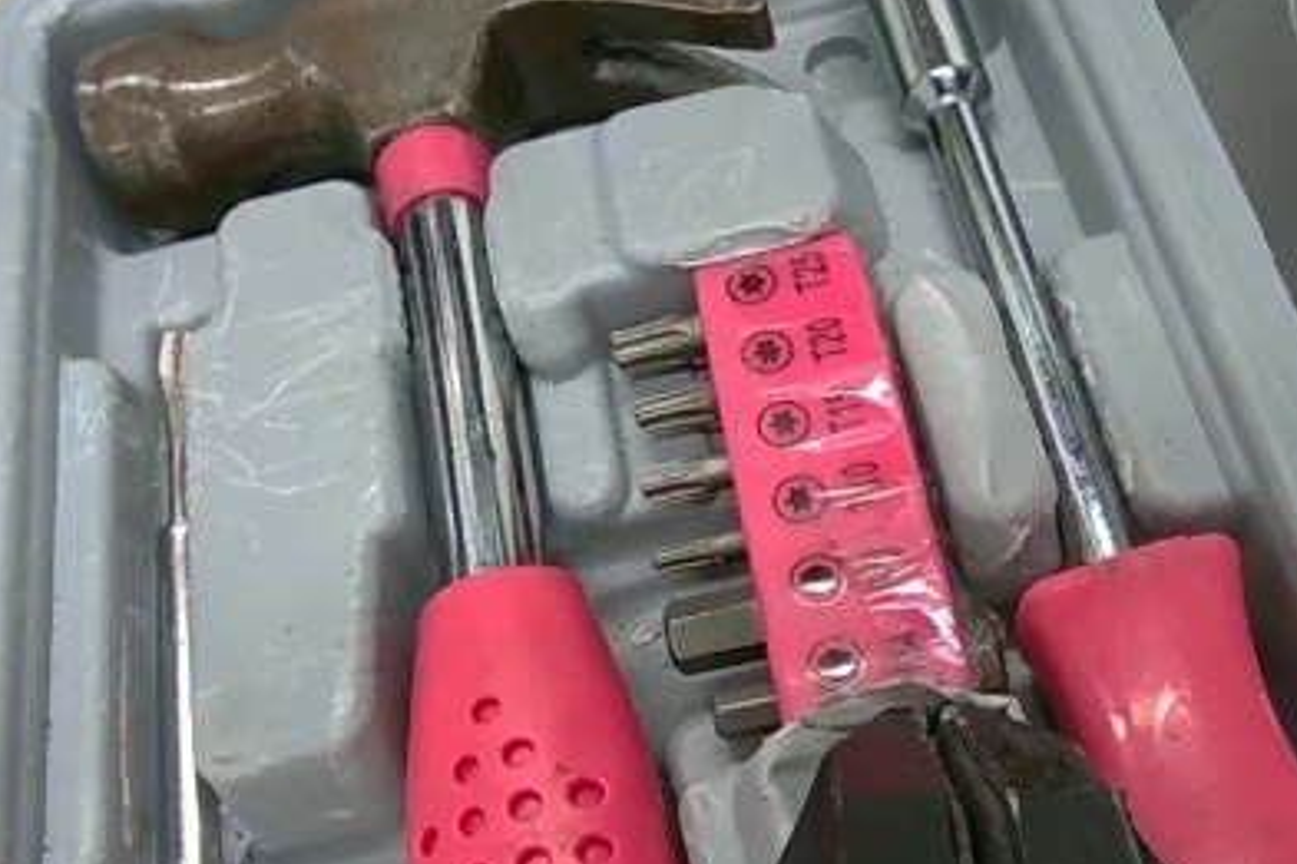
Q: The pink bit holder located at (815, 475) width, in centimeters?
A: 1.6
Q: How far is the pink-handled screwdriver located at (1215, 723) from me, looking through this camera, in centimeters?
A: 9.9
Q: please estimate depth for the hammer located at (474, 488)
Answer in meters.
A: 0.122
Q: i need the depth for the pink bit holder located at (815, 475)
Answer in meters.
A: 0.111
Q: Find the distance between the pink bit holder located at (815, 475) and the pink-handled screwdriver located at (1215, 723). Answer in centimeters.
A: 3.8
